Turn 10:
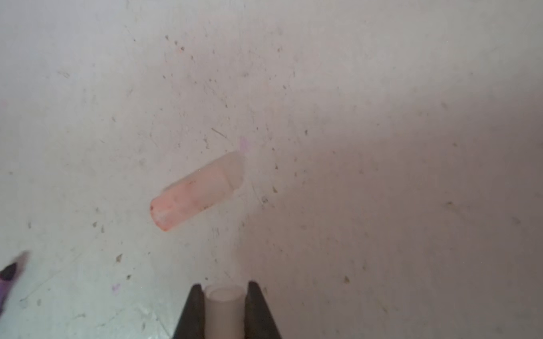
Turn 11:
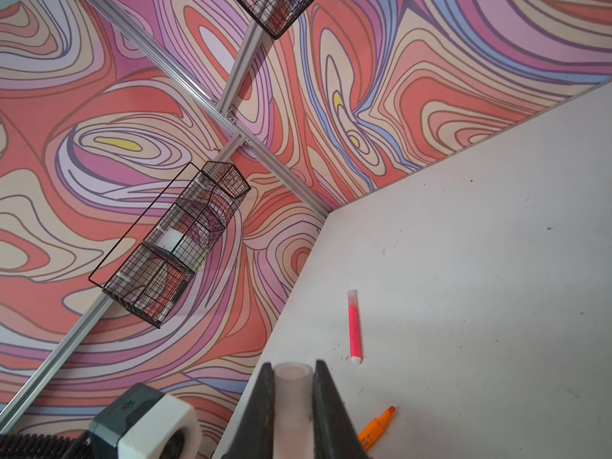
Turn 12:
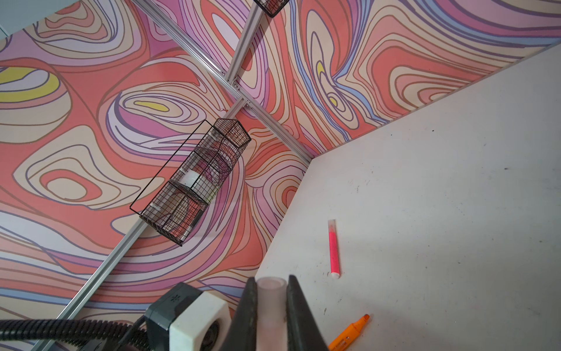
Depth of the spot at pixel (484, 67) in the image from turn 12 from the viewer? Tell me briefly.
Roughly 15.5 in from the viewpoint.
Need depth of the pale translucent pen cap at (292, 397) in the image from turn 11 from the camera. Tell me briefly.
2.9 in or so.
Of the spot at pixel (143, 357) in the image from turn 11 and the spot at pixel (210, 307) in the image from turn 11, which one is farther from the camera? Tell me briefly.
The spot at pixel (210, 307) in the image from turn 11, it's more distant.
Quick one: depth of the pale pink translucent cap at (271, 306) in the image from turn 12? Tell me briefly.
Roughly 2.9 in.
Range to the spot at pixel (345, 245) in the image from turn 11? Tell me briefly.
It's 25.8 in away.
